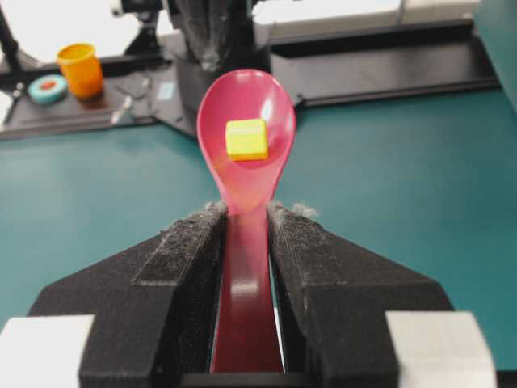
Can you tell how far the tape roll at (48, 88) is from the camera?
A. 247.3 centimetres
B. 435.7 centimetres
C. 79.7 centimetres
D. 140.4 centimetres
C
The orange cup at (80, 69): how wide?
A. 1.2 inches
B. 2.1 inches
B
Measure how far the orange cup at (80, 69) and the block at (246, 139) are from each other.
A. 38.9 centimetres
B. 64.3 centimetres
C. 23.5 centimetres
B
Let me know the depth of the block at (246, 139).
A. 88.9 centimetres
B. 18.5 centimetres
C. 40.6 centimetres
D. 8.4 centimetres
B
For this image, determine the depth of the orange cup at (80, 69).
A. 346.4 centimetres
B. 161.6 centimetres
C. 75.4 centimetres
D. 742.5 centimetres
C
